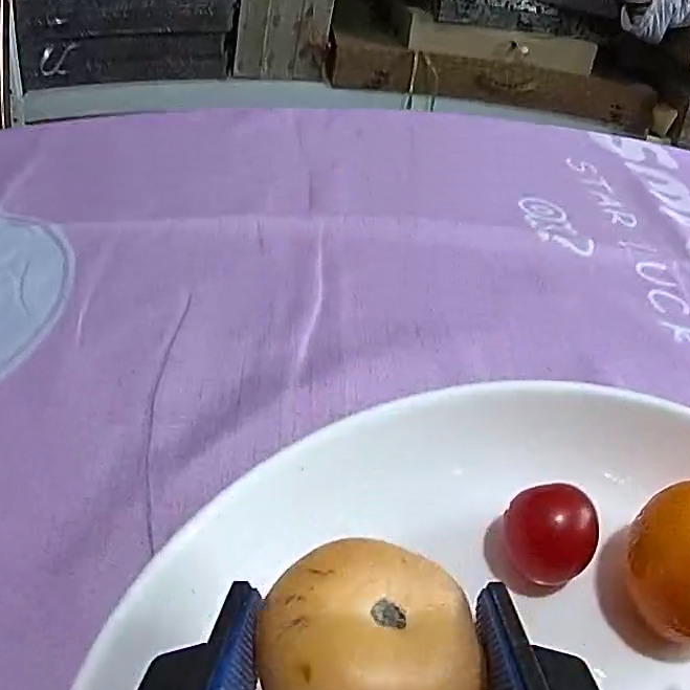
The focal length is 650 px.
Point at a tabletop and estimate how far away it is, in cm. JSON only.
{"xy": [54, 404], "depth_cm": 21.1}
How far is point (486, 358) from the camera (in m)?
0.252
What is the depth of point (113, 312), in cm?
24.6
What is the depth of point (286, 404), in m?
0.224
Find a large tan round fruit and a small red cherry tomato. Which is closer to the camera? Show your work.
Large tan round fruit: at (371, 652), depth ~ 10.1 cm
Small red cherry tomato: at (552, 532), depth ~ 16.4 cm
Compare the depths: 10.1 < 16.4
Answer: large tan round fruit
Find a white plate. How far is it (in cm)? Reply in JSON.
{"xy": [369, 477], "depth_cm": 17.1}
